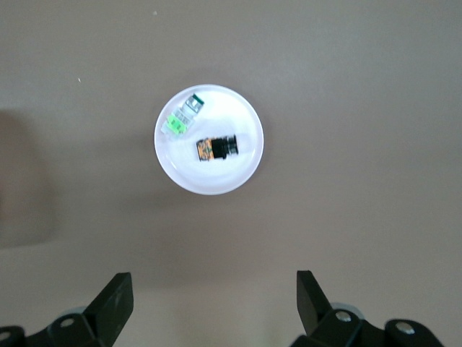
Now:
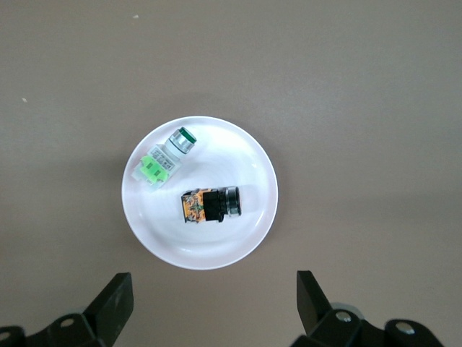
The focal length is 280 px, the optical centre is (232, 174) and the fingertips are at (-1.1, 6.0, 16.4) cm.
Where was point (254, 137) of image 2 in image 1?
[245, 99]
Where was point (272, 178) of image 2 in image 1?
[259, 128]
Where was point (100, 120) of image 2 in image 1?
[134, 92]
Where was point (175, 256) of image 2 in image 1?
[193, 185]
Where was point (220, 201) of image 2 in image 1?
[223, 145]
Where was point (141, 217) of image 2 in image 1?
[169, 159]
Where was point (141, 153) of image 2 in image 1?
[166, 114]
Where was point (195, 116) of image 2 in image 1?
[202, 85]
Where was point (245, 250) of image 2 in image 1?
[241, 179]
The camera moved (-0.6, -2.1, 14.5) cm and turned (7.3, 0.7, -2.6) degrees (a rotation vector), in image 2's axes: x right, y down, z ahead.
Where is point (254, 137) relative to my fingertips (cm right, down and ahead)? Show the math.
Match in image 1: (245, 99)
Lens distortion: small
Corrected for the turn = (245, 99) rotated by (-7.3, -0.7, 2.6) degrees = (244, 137)
Disparity in x = 244 - 254 = -10 px
Pixels from centre = 244 - 232 = 12 px
Depth = (focal length * move right - pixels from centre * move ahead) / disparity = (280 * (-0.6) - 12 * 14.5) / (-10) = (-168 - 174) / (-10) = -342 / (-10) = 34.2 cm
Right of the camera = (x - centre x) * depth / focal length = (254 - 232) * 34.2 / 280 = 2.7 cm
Down from the camera = (y - centre y) * depth / focal length = (137 - 174) * 34.2 / 280 = -4.5 cm
Offset = (right, down, depth) - fingertips = (2.7, -4.5, 34.2) - (-1.1, 6.0, 16.4) = (3.8, -10.5, 17.8) cm
If I closed now, would that point be between the fingertips? no
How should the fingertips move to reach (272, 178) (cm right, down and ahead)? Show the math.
Match in image 1: (259, 128)
Lens distortion: small
Corrected for the turn = (259, 128) rotated by (-7.3, -0.7, 2.6) degrees = (256, 165)
Disparity in x = 256 - 272 = -16 px
Pixels from centre = 256 - 232 = 24 px
Depth = (focal length * move right - pixels from centre * move ahead) / disparity = (280 * (-0.6) - 24 * 14.5) / (-16) = (-168 - 348) / (-16) = -516 / (-16) = 32.2 cm
Right of the camera = (x - centre x) * depth / focal length = (272 - 232) * 32.2 / 280 = 4.6 cm
Down from the camera = (y - centre y) * depth / focal length = (178 - 174) * 32.2 / 280 = 0.5 cm
Offset = (right, down, depth) - fingertips = (4.6, 0.5, 32.2) - (-1.1, 6.0, 16.4) = (5.7, -5.5, 15.8) cm
If I closed now, would that point be between the fingertips? no
